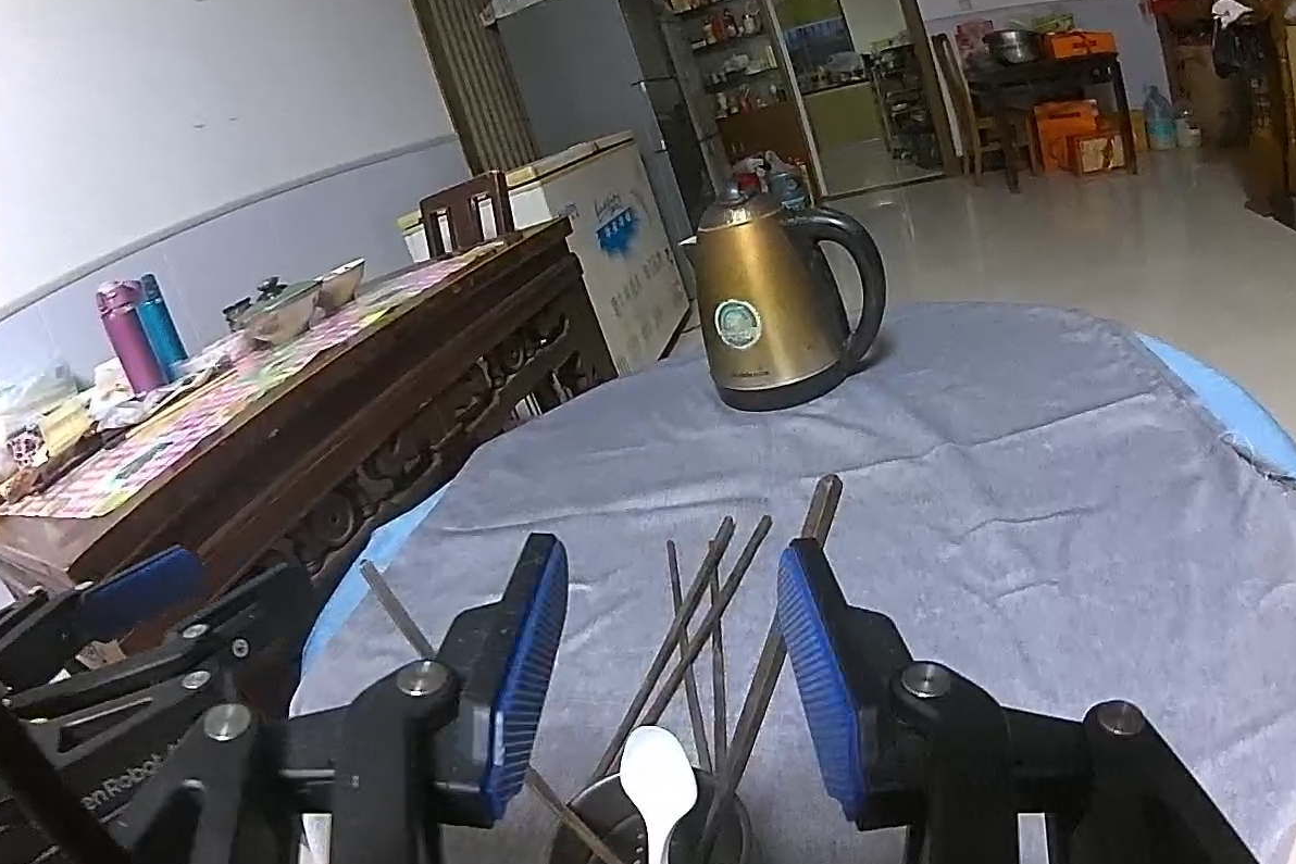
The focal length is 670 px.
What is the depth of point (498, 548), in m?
0.61
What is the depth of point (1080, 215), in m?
2.79
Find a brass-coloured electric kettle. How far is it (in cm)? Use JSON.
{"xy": [777, 339], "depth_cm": 67.3}
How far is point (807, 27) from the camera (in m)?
4.41
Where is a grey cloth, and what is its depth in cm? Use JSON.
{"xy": [1056, 525], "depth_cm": 40.3}
